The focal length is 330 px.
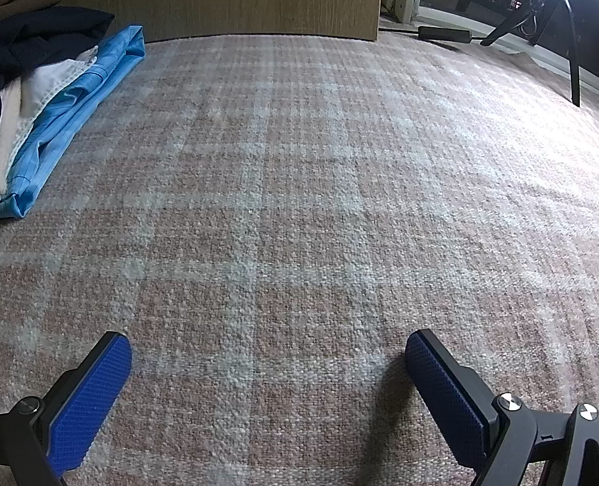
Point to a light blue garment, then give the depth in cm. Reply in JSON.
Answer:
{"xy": [76, 100], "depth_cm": 16.8}

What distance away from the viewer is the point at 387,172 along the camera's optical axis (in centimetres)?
17.1

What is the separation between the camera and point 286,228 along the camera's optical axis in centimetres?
14.4

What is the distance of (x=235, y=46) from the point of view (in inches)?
10.46

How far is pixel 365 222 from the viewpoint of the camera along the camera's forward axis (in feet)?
0.491

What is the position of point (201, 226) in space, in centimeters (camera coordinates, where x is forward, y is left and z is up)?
(14.2, 4.4, 0.7)

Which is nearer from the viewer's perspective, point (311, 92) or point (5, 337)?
point (5, 337)

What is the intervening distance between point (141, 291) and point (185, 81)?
178 millimetres

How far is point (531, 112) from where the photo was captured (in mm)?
251

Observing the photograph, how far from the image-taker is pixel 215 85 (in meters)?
0.218

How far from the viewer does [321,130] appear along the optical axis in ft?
0.619

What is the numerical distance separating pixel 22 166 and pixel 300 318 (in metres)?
0.174

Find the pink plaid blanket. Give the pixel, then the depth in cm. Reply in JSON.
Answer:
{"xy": [300, 175], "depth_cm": 16.5}

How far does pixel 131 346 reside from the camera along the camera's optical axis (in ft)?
0.351

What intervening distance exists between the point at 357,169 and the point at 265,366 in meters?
0.111

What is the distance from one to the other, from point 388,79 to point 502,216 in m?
0.149

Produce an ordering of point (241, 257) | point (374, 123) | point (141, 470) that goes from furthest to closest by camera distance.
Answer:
point (374, 123) > point (241, 257) > point (141, 470)

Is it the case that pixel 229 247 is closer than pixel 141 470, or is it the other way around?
pixel 141 470

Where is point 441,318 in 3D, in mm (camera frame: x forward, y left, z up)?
(123, -58, -31)
